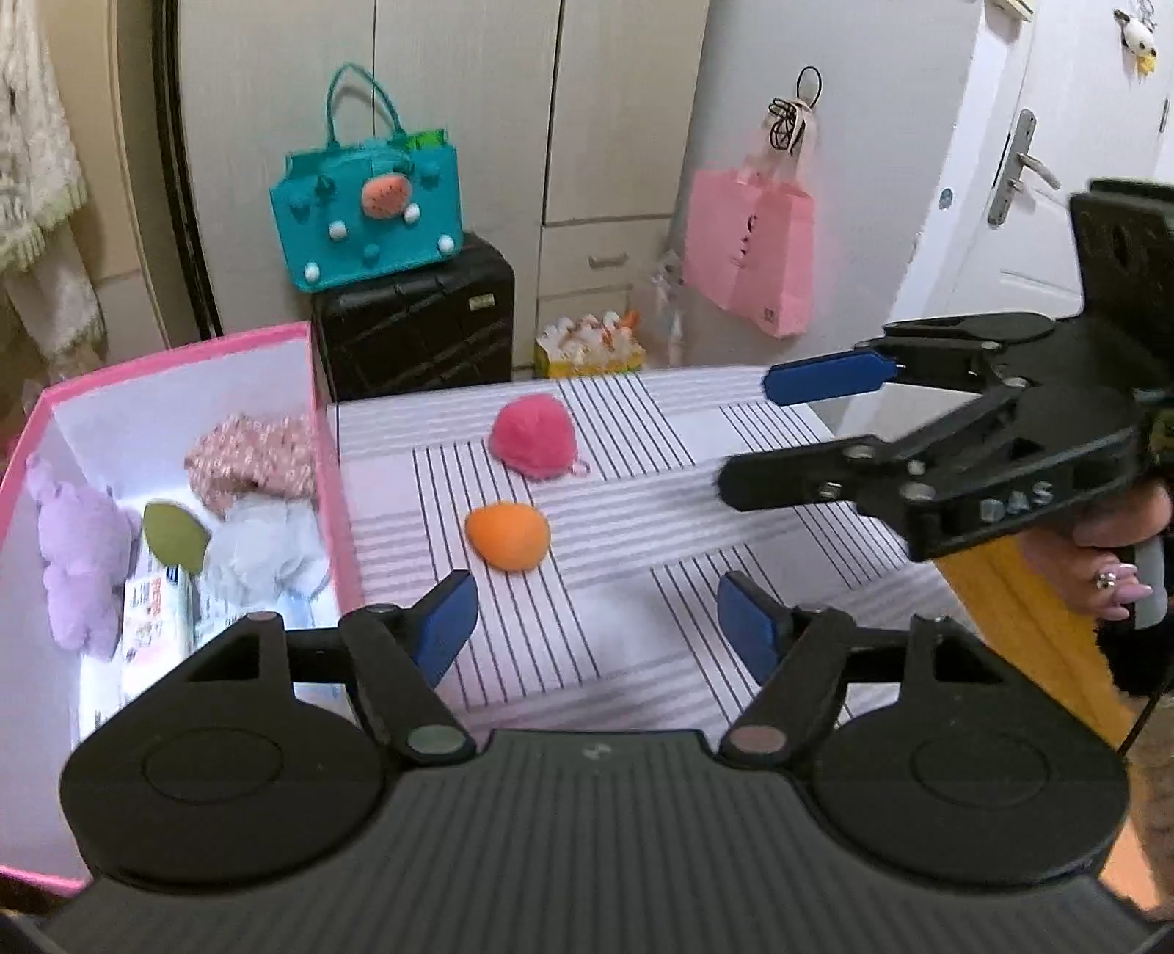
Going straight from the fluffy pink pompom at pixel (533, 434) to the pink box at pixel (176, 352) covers 9 in.
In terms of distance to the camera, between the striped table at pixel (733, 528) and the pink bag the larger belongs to the pink bag.
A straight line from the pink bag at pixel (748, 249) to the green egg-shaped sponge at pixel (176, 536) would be 38 in long.
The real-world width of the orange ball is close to 2 in.
